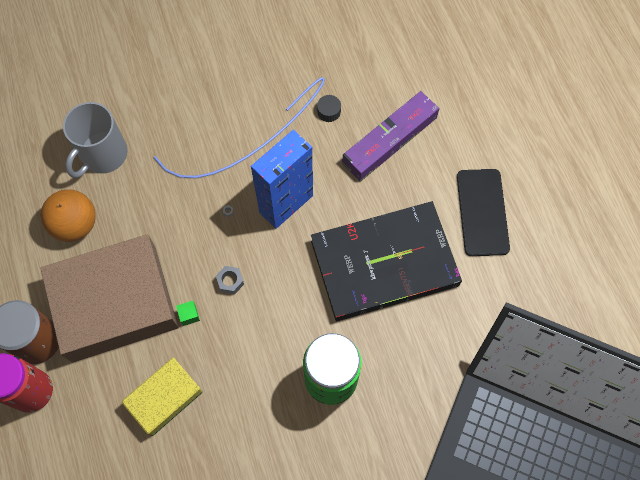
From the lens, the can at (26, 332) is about 1.17 metres away.
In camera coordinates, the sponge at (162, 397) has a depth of 1.21 metres.
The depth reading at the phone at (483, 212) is 1.34 metres.
